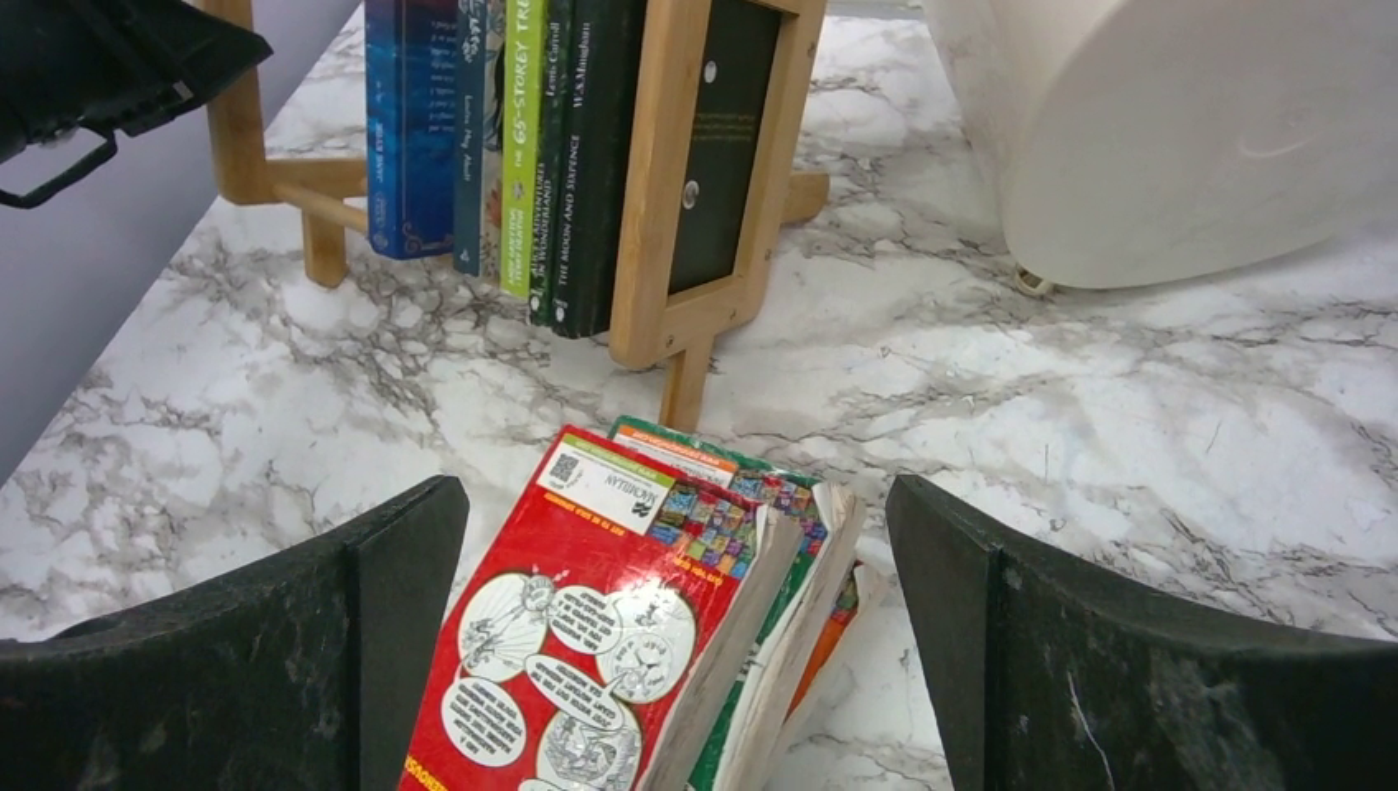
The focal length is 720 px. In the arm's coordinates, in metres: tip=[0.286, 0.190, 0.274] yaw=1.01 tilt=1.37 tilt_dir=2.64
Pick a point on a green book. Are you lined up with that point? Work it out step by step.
Green book: at (516, 205)
Going straight down, the gripper lands at: (784, 626)
Gap right in the image ~ -0.108 m
Gap up in the image ~ 0.191 m
Image right, in the arm's axes = (cos(yaw), sin(yaw)) = (cos(1.01), sin(1.01)) = (0.532, 0.847)
Image up, in the arm's axes = (-sin(yaw), cos(yaw)) = (-0.847, 0.532)
Move = gap right * image right + gap up * image up = -0.108 * (0.532, 0.847) + 0.191 * (-0.847, 0.532) = (-0.219, 0.010) m
Target = tip + move = (0.286, 0.190) + (-0.219, 0.010) = (0.067, 0.200) m
Length of the move = sqrt((-0.219)**2 + 0.010**2) = 0.219 m
Lined up (within 0.02 m)? 0.219 >= 0.02, so no
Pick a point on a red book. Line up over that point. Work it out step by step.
Red book: at (589, 610)
Going straight down, the gripper lands at: (784, 626)
Gap right in the image ~ -0.079 m
Gap up in the image ~ 0.009 m
Image right, in the arm's axes = (cos(yaw), sin(yaw)) = (cos(1.01), sin(1.01)) = (0.532, 0.847)
Image up, in the arm's axes = (-sin(yaw), cos(yaw)) = (-0.847, 0.532)
Move = gap right * image right + gap up * image up = -0.079 * (0.532, 0.847) + 0.009 * (-0.847, 0.532) = (-0.050, -0.062) m
Target = tip + move = (0.286, 0.190) + (-0.050, -0.062) = (0.236, 0.128) m
Length of the move = sqrt((-0.050)**2 + (-0.062)**2) = 0.080 m
Lined up before moving (within 0.02 m)? 0.080 >= 0.02, so no
